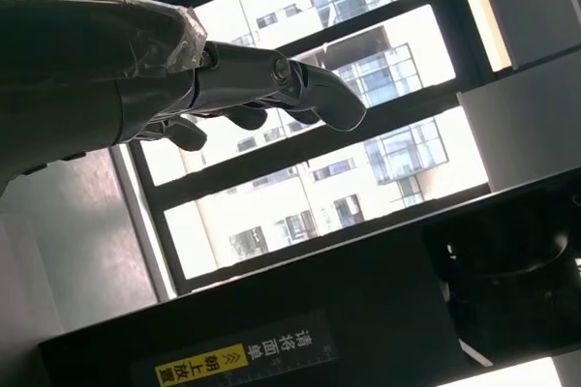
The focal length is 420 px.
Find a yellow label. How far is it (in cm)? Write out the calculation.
Position in the image: (226, 359)
Opposite edges: (157, 377), (245, 354)
Apparent size = sqrt((245 - 157)^2 + (377 - 354)^2) = 91 px
Physical size: about 8.3 cm
Distance from the camera = focal length * physical size / apparent size = 420 * 8.3 / 91 = 38.3 cm
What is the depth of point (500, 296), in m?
0.32
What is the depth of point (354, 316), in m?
0.34
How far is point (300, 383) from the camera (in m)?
0.35
